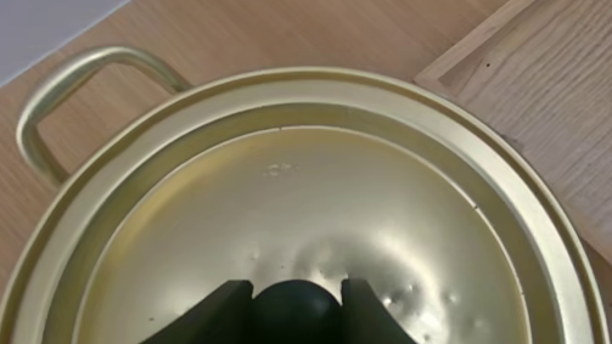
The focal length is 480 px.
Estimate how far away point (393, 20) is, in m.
0.255
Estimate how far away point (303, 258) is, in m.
0.141
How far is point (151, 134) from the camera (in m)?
0.152
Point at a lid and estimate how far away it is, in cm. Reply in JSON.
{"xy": [321, 176], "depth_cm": 15.1}
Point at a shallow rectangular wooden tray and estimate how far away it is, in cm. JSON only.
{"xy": [598, 69], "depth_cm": 23.4}
